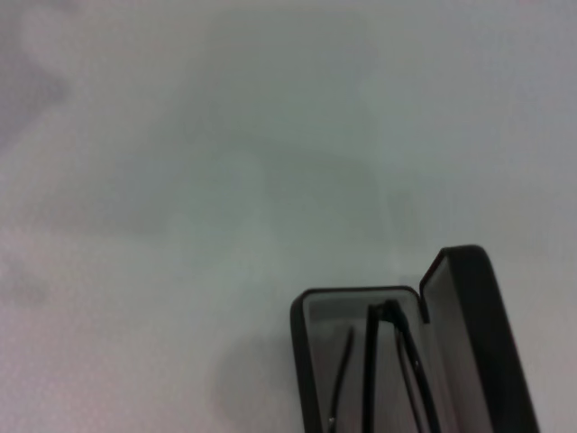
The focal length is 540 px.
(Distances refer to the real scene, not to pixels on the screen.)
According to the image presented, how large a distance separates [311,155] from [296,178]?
0.020 meters

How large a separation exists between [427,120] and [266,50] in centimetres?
12.2

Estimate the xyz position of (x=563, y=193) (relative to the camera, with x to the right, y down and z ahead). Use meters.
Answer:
(0.197, -0.018, 0.405)

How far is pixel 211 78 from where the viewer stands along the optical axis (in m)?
0.323

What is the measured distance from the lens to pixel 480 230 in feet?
1.184

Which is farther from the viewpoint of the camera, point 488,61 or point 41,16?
point 488,61

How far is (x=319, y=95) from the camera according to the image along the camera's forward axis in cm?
35.0

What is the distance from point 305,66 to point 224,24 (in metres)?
0.056

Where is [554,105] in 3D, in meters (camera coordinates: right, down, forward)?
(0.210, -0.090, 0.444)

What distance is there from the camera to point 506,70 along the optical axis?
438 mm

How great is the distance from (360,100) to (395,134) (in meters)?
0.033

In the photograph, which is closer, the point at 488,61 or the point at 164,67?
the point at 164,67

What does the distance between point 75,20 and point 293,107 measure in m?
0.131

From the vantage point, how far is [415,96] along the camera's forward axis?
1.263 ft

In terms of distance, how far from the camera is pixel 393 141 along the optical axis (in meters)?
0.359

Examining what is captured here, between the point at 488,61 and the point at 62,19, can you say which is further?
the point at 488,61

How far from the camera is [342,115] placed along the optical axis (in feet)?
1.152

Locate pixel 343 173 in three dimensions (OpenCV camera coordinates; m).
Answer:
(0.030, -0.027, 0.334)

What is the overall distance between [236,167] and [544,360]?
227 mm

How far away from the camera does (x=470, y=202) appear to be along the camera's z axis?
367 mm

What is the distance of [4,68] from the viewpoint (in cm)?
27.7
